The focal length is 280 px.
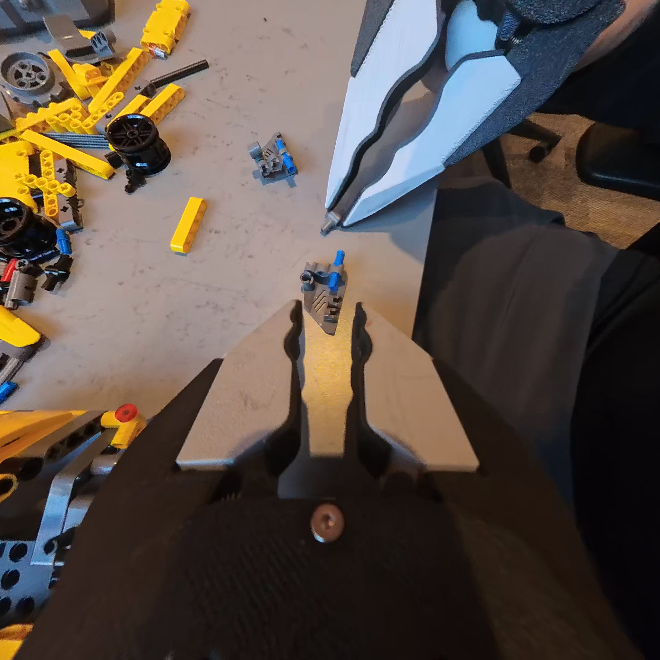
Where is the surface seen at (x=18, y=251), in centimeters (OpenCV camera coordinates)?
(-18.4, -4.6, 16.3)

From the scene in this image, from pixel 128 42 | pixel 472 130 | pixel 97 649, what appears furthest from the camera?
pixel 128 42

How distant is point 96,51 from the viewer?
0.220 m

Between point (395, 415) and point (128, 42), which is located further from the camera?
point (128, 42)

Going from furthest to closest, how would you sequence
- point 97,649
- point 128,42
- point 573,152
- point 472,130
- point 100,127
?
point 573,152 → point 128,42 → point 100,127 → point 472,130 → point 97,649

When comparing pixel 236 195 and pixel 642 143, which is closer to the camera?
pixel 236 195

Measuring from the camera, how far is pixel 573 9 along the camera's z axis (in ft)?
0.340

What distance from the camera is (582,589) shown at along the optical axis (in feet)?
0.149

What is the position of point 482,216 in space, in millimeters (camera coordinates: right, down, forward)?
(157, -117, 285)

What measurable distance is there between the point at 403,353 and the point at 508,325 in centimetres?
19.9

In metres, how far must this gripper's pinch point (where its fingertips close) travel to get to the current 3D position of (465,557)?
0.121

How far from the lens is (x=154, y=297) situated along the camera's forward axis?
16.6 centimetres

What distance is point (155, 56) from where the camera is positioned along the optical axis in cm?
22.6

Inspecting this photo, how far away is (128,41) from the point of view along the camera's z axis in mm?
231

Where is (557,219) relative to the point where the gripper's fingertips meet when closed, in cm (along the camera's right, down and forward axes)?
(24.8, -10.5, 14.9)

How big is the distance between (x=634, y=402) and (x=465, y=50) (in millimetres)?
228

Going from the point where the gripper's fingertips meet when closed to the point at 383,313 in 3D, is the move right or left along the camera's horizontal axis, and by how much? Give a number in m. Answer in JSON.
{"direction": "right", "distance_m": 0.032}

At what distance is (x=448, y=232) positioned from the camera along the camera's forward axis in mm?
280

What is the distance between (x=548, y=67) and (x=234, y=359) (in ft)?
0.563

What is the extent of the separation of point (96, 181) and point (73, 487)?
0.633 ft

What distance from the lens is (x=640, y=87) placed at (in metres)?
0.182

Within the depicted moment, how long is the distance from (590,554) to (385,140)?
0.316m

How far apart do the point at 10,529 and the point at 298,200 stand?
0.695 feet

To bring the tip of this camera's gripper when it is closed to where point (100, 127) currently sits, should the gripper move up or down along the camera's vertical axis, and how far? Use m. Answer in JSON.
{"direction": "up", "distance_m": 0.127}

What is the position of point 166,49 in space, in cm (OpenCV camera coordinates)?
(-13.2, -22.7, 22.4)

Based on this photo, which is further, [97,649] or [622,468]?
[622,468]

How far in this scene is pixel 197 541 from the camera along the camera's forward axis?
4.7cm
